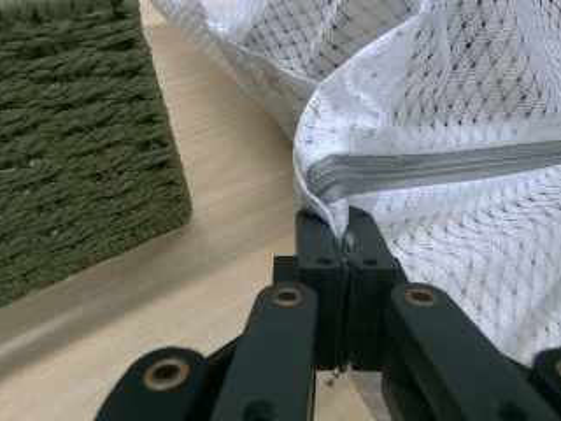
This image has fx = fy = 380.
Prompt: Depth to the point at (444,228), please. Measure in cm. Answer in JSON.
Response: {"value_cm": 17.1}

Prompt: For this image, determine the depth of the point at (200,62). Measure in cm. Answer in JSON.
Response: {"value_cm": 32.3}

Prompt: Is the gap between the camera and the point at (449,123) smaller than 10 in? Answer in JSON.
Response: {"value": true}

